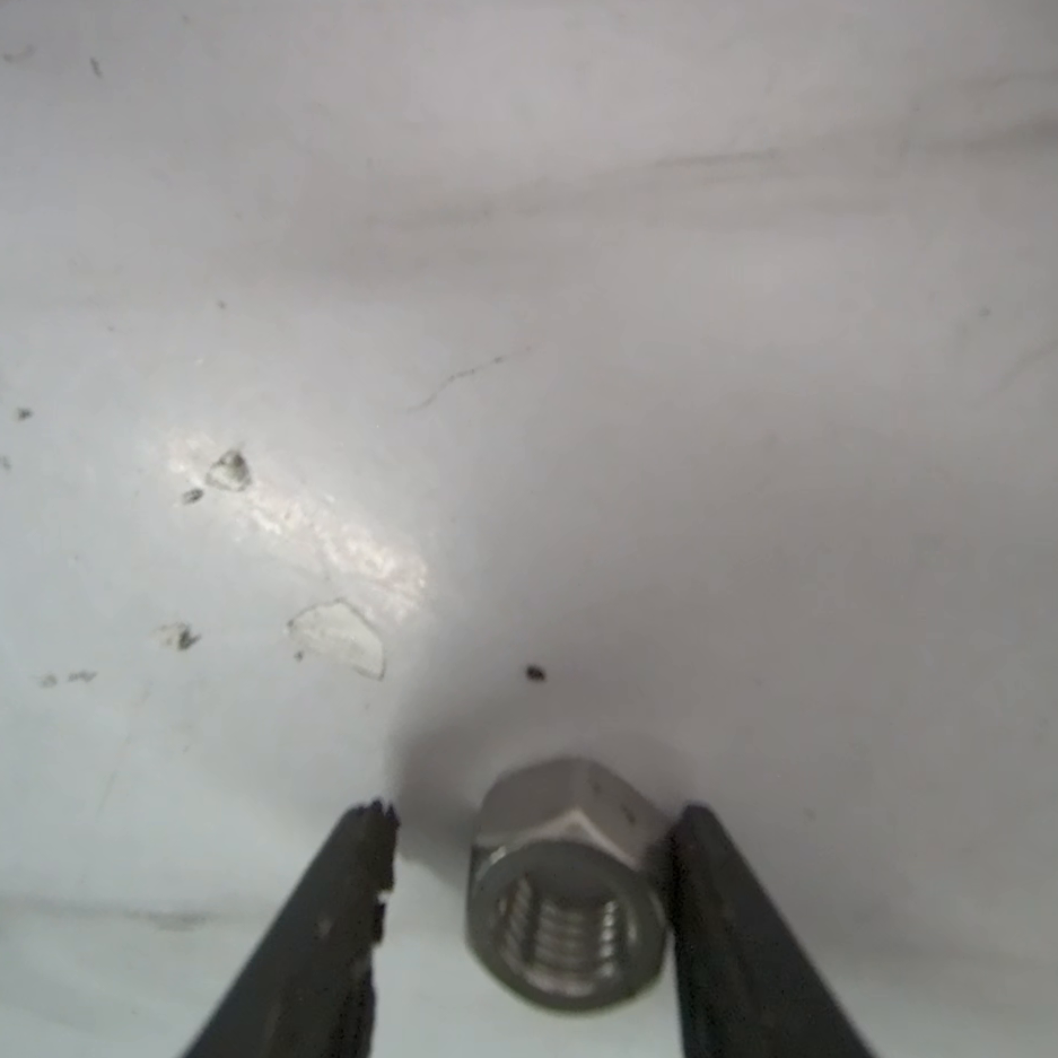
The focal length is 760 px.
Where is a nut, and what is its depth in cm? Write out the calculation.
Position in the image: (565, 903)
Edges: (469, 883), (664, 885)
Apparent size = √((664 − 469)² + (885 − 883)²) = 195 px
Real size ≈ 2.3 cm
Depth = focal length × real size / apparent size = 760 × 2.3 / 195 = 9.0 cm
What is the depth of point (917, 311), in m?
0.080
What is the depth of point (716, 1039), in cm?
7.6
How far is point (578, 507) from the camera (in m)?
0.090
